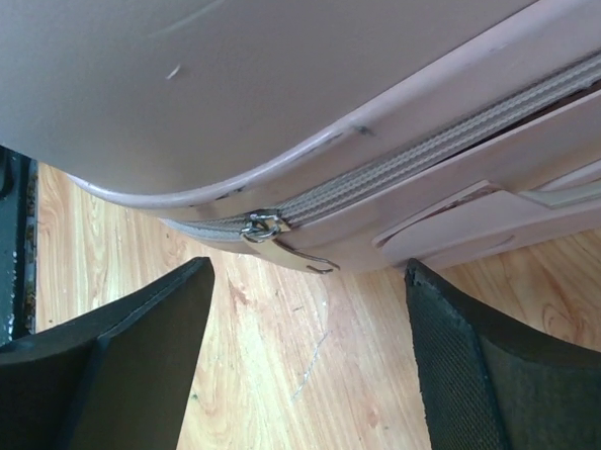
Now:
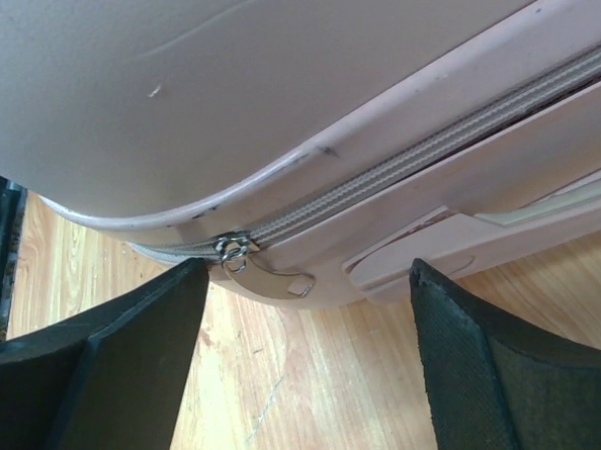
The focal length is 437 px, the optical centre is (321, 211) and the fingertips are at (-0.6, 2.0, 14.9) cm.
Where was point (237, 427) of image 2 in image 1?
[282, 384]
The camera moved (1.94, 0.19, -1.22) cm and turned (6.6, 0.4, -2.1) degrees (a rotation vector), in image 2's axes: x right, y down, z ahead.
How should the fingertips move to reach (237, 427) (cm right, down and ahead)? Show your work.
Same point in image 1: (282, 384)
Lens distortion: small
With the camera's turn undone = (282, 384) rotated by (-6.6, -0.4, 2.1) degrees = (269, 444)
Disparity in x = 269 - 237 = 32 px
Pixels from centre = 269 - 321 = -52 px
Depth = (focal length · move right - pixels from centre · move ahead) / disparity = (437 · 1.94 - (-52) · (-1.22)) / 32 = (847.78 - 63.44) / 32 = 784.34 / 32 = 24.5 cm
Right of the camera = (x - centre x) · depth / focal length = (237 - 321) · 24.5 / 437 = -4.7 cm
Down from the camera = (y - centre y) · depth / focal length = (427 - 211) · 24.5 / 437 = 12.1 cm
From the fingertips = (right, down, depth) - fingertips = (-4.7, 12.1, 24.5) - (-0.6, 2.0, 14.9) = (-4.1, 10.1, 9.6) cm
Between the fingers? no
